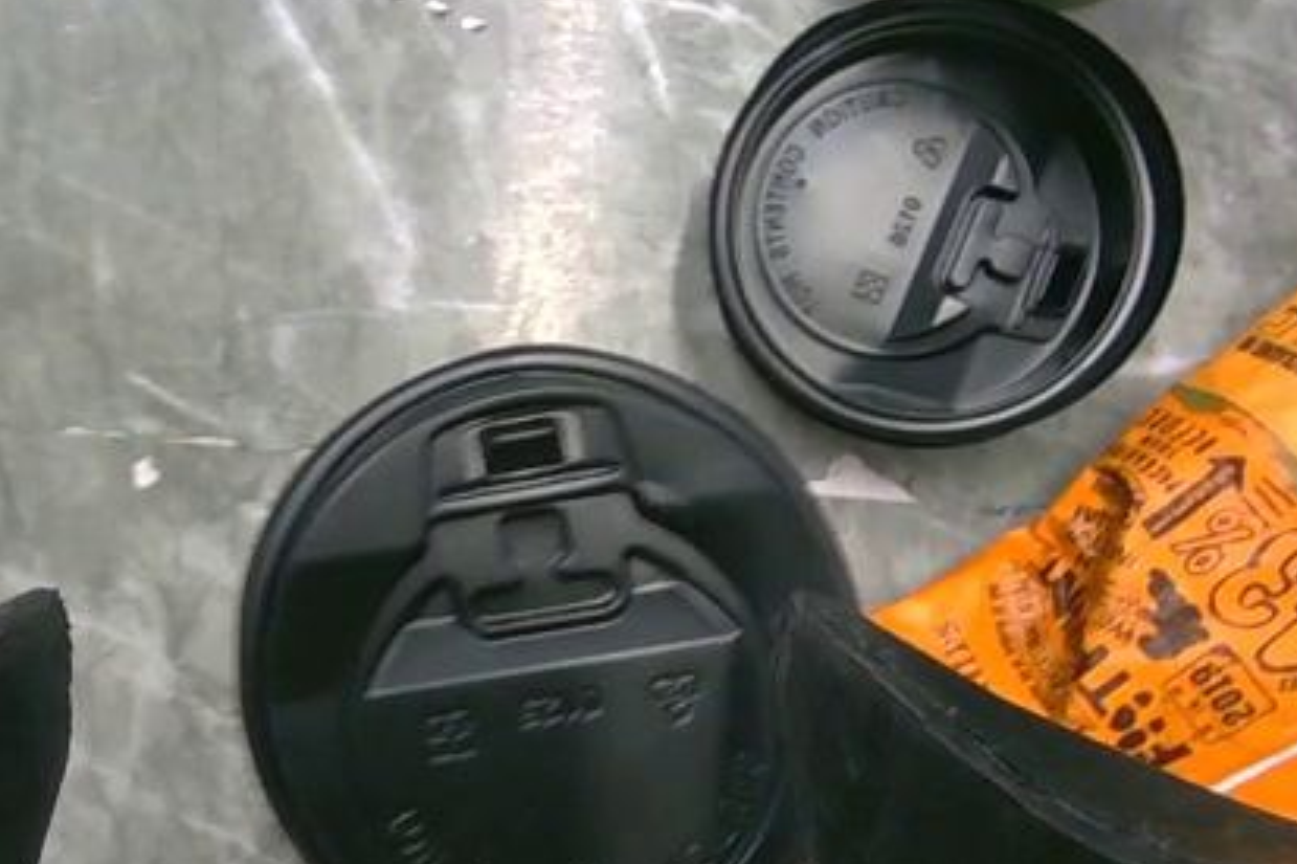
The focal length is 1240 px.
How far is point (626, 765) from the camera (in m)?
0.164
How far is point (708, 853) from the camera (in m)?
0.164
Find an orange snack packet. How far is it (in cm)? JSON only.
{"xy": [1220, 607], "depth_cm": 24.1}
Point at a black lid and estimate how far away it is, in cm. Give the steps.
Pixel: (949, 183)
Edges: (725, 147), (1166, 294)
Size in the image = sqrt((1166 - 725)**2 + (294 - 147)**2) = 465 px
True size ~ 9.2 cm
Depth = focal length * true size / size in the image = 1240 * 9.2 / 465 = 24.5 cm
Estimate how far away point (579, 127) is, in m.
0.285
